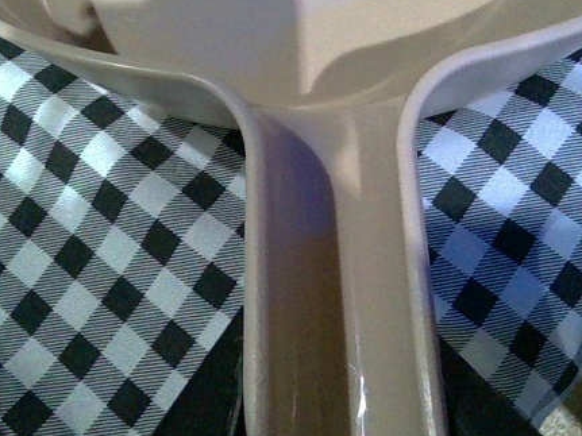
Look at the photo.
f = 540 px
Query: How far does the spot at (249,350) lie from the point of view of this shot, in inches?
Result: roughly 3.1 inches
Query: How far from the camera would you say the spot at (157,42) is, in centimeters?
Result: roughly 16.2 centimeters
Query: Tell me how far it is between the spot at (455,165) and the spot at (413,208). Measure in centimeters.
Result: roughly 7.8 centimeters
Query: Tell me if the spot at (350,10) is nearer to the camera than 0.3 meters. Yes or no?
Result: yes
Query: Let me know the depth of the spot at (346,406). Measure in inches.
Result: roughly 3.3 inches
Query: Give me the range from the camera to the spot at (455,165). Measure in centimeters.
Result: roughly 15.3 centimeters
